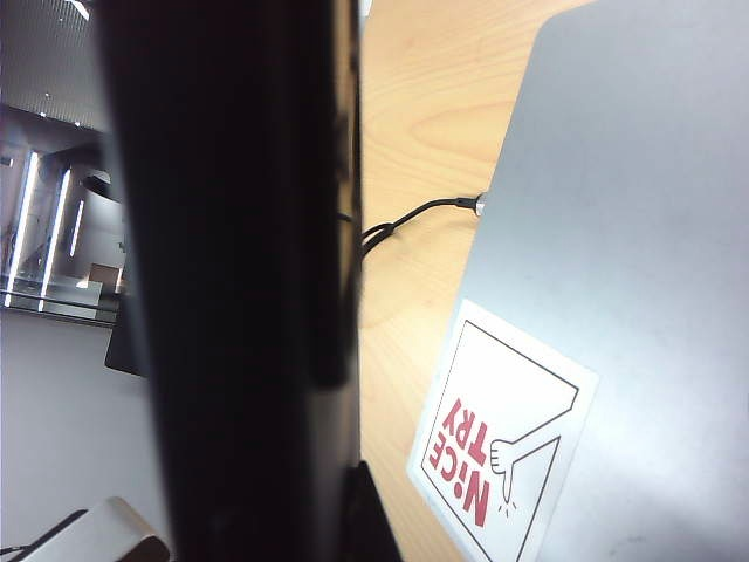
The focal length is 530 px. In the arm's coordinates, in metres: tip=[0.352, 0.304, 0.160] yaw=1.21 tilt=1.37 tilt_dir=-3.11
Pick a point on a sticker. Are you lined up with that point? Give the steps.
Sticker: pixel (500, 426)
Where the gripper would land if it went straight down: (696, 536)
Error right in the image ≈ -0.069 m
Error up in the image ≈ 0.047 m
Image right, in the arm's axes = (cos(yaw), sin(yaw)) = (cos(1.21), sin(1.21)) = (0.353, 0.936)
Image up, in the arm's axes = (-sin(yaw), cos(yaw)) = (-0.936, 0.353)
Move = error right × image right + error up × image up = -0.069 × (0.353, 0.936) + 0.047 × (-0.936, 0.353) = (-0.068, -0.048) m
Target = tip + move = (0.352, 0.304) + (-0.068, -0.048) = (0.284, 0.256) m
Distance to move = √((-0.068)² + (-0.048)²) = 0.083 m
Lined up (within 0.02 m)? 0.083 ≥ 0.02, so no
